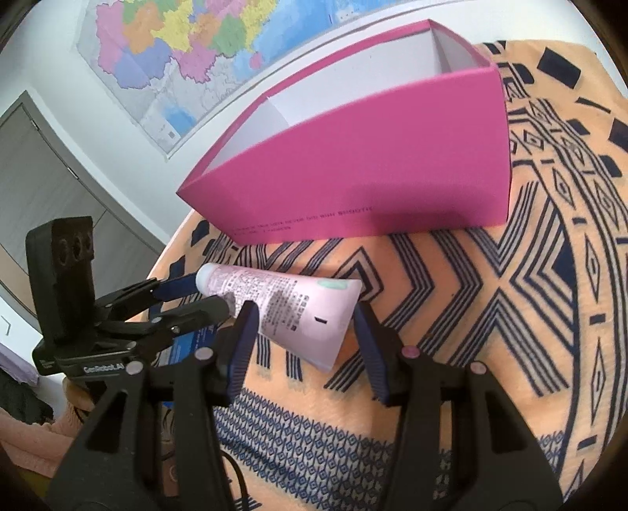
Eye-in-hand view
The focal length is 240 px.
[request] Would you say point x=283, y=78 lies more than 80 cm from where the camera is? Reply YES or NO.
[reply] NO
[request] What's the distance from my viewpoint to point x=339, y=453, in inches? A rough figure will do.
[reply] 4 in
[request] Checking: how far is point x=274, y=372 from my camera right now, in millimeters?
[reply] 157 mm
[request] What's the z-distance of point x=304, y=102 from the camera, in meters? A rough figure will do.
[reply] 0.34 m
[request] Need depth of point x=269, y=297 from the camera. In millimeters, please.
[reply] 142 mm
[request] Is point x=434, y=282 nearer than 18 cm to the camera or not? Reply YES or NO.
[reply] YES
